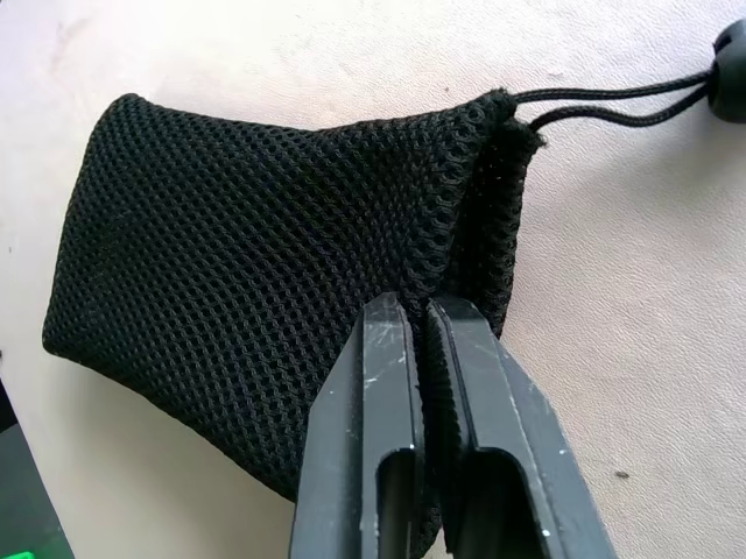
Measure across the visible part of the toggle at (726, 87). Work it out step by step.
Real size: about 1.8 cm
Edge pixels: (726, 28), (726, 121)
Size in pixels = 121 - 28 = 93 px
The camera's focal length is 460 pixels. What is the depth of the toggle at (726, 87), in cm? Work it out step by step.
Distance from the camera = focal length * real size / size in pixels = 460 * 1.8 / 93 = 8.9 cm
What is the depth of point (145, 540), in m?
0.17
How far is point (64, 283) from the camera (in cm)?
14.0
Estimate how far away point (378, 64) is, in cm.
14.0
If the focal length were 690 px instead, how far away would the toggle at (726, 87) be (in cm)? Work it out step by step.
Distance from the camera = focal length * real size / size in pixels = 690 * 1.8 / 93 = 13.4 cm
